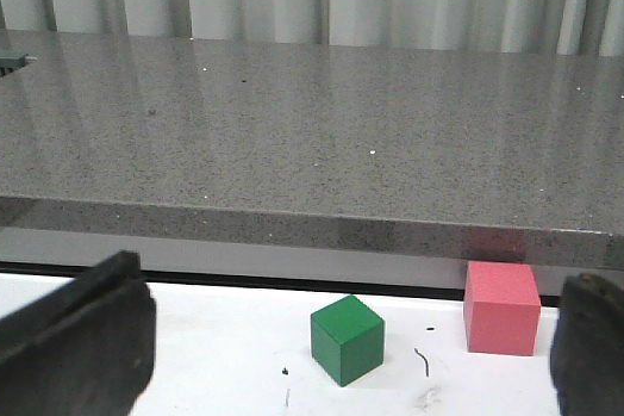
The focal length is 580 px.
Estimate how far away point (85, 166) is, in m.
0.667
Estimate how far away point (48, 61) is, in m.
1.020
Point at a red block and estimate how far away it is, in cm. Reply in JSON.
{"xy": [503, 303], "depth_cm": 51.9}
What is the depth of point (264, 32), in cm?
117.4
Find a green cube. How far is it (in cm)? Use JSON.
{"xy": [347, 330], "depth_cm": 50.1}
